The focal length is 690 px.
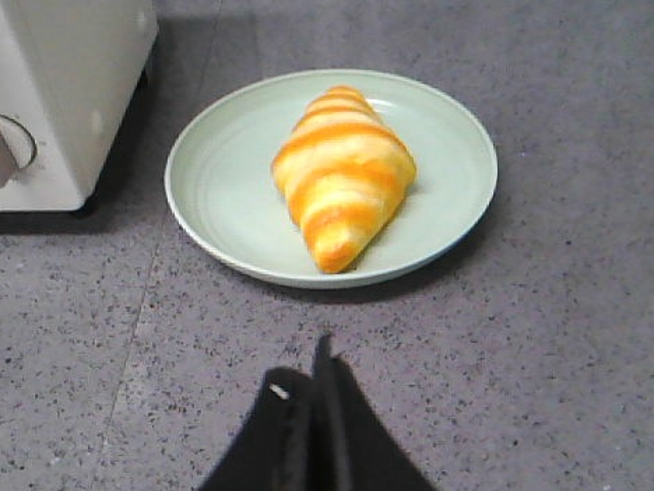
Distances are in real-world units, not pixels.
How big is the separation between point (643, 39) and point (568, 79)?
8.4 centimetres

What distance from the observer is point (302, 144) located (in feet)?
1.285

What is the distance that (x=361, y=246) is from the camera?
371mm

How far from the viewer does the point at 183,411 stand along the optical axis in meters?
0.326

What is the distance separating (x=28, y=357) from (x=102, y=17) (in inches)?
7.99

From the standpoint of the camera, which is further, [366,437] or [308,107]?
[308,107]

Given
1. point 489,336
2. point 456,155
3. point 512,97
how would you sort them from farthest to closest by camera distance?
1. point 512,97
2. point 456,155
3. point 489,336

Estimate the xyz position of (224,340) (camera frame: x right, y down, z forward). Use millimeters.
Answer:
(-53, 49, 354)

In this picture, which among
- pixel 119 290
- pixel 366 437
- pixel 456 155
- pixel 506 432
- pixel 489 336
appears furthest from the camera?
pixel 456 155

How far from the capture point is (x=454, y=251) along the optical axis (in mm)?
391

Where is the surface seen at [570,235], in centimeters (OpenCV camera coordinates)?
(13.7, -0.6, 39.7)

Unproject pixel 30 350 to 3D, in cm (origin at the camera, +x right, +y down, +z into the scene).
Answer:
(-15.4, 5.4, 35.3)

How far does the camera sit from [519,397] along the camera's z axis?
32.6 cm

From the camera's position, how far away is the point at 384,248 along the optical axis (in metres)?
0.386

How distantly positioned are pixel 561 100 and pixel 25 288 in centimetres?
37.1

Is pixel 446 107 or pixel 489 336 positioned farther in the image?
pixel 446 107

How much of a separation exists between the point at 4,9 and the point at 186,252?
0.159 meters

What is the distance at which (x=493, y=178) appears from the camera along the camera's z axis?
0.393m

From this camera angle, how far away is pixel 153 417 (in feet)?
1.064

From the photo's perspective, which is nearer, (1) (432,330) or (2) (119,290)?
(1) (432,330)

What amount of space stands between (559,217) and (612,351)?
94 mm

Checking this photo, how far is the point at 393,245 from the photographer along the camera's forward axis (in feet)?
1.272

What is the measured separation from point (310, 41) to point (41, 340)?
1.077ft
